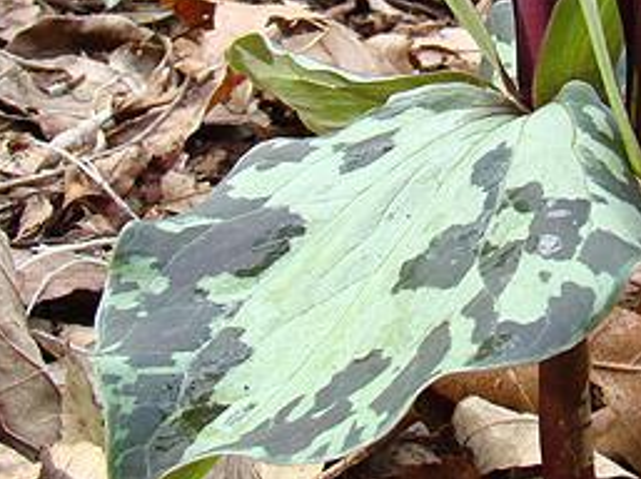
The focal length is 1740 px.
Work out how far the green and silver leaf at 360,285 is from the camera's viewpoint. Give it in inches. Number only. 7.9
